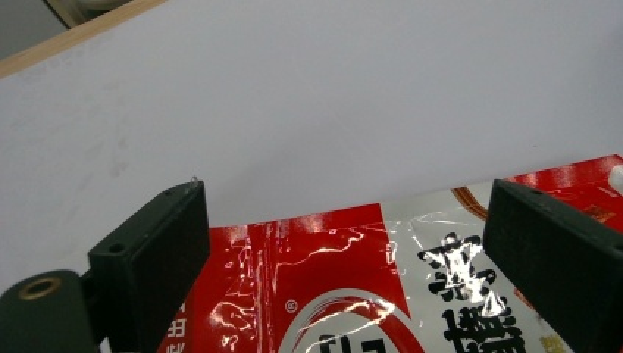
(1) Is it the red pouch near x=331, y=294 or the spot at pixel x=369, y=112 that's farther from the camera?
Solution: spot at pixel x=369, y=112
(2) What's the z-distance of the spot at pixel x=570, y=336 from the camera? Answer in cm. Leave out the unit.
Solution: 6.9
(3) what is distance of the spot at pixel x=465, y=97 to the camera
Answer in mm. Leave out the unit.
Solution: 197
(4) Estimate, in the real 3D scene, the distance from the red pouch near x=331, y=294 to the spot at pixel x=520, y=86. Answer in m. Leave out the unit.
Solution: 0.172
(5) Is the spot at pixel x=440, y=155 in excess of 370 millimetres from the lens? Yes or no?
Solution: No.
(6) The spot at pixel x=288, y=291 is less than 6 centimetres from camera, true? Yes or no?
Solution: No.
